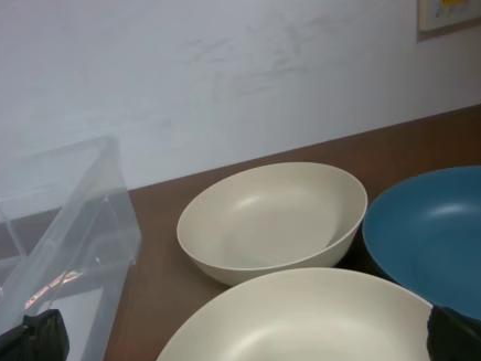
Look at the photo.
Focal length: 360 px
### How far across, left or right, is the blue bowl at x=480, y=231 from the jaws, in cm?
23.0 centimeters right

### The cream bowl at x=271, y=221: how far in front of the fingers, along the direction the hand points, in cm?
31.9 centimeters

### Would the blue bowl at x=480, y=231 remain out ahead of the end effector after it moves 40 centimeters forward?
no

### how far left or right do the fingers have to go to be in line with the cream bowl at x=271, y=221
(in cm)
3.9 centimeters right

